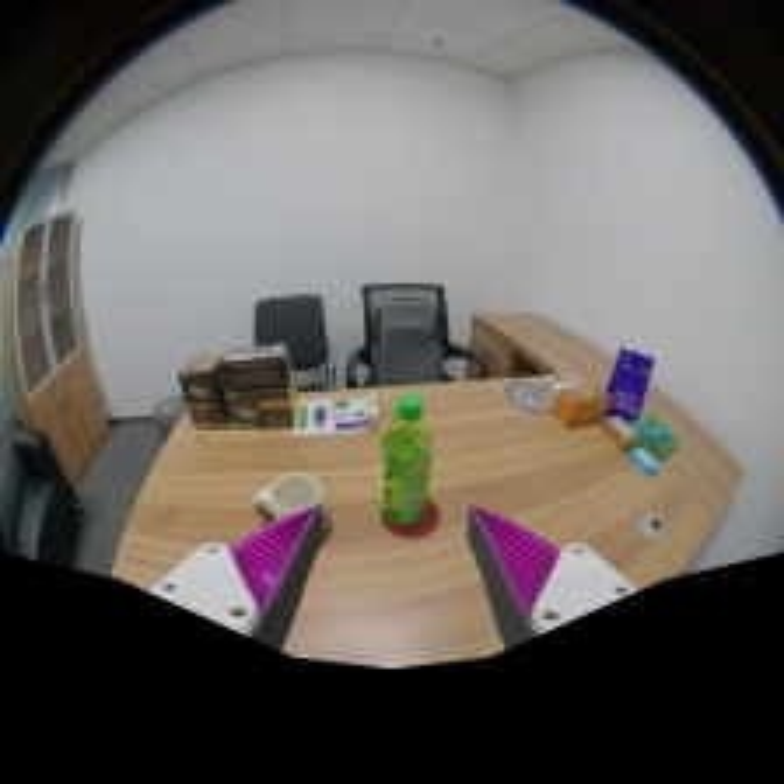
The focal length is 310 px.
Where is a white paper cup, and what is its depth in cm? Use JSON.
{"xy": [292, 502], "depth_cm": 41.5}
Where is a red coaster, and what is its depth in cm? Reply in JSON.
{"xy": [418, 530], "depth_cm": 41.4}
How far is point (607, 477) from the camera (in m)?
0.483
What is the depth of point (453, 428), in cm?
64.5
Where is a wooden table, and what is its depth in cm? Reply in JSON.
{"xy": [386, 603], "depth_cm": 31.0}
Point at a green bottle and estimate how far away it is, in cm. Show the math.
Location: (407, 467)
Endpoints: (386, 462), (428, 462)
Size in the image = 428 − 386 = 42 px
True size ≈ 5.2 cm
Distance from the camera = focal length × true size / size in the image = 310 × 5.2 / 42 = 38.4 cm
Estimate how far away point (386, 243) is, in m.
1.632
